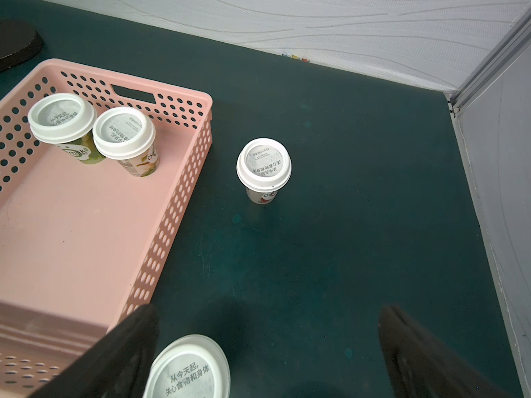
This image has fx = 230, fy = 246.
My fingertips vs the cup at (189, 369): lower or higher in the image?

Higher

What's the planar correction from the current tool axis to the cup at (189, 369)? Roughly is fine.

Left by 6 cm, down by 13 cm

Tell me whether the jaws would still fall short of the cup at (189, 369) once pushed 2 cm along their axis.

Yes

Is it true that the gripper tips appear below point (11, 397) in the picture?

No

